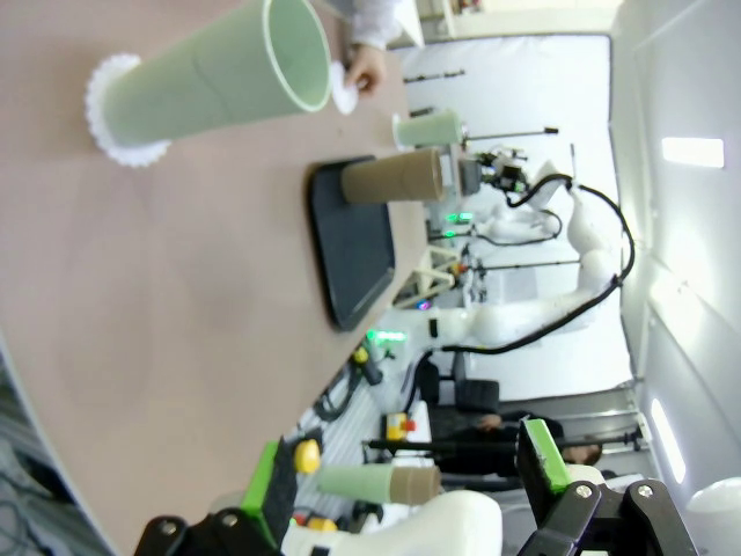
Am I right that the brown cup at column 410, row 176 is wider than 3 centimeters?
yes
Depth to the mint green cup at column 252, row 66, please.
20.1 centimeters
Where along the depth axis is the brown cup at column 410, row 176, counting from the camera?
55.6 centimeters
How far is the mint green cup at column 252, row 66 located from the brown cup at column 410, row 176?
37.7 centimeters
